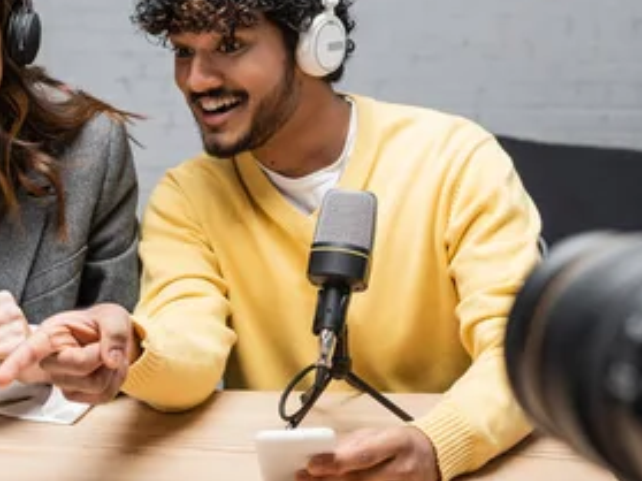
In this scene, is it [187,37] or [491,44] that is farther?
[491,44]

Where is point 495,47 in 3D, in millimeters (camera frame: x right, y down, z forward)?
(496, -548, 4055)

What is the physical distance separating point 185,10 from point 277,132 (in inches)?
7.7

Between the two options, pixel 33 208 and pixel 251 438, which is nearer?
pixel 251 438

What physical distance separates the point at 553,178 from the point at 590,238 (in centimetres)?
260

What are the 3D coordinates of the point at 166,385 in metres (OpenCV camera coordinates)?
(-0.17, 0.16, 1.54)

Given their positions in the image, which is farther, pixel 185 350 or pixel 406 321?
pixel 406 321

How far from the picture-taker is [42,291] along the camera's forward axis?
1.79 m

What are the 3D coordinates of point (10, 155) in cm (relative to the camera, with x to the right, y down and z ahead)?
(-39, -11, 180)

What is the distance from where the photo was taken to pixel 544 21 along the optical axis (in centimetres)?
405

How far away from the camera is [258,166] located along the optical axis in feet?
6.15

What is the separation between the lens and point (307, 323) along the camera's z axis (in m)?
1.84

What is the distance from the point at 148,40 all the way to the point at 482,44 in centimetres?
100

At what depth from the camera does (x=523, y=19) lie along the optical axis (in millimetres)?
4041

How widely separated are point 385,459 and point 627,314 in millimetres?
652

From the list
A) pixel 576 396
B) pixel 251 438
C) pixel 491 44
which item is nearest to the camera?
pixel 576 396

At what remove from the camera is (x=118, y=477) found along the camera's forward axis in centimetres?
140

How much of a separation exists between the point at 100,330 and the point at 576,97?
2870mm

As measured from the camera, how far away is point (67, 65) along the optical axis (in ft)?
12.8

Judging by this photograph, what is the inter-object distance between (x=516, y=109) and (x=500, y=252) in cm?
236

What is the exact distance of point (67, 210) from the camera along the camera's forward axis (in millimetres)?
1812

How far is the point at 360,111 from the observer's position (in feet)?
6.37

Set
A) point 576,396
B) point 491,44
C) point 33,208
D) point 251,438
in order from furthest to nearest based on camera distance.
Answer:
1. point 491,44
2. point 33,208
3. point 251,438
4. point 576,396
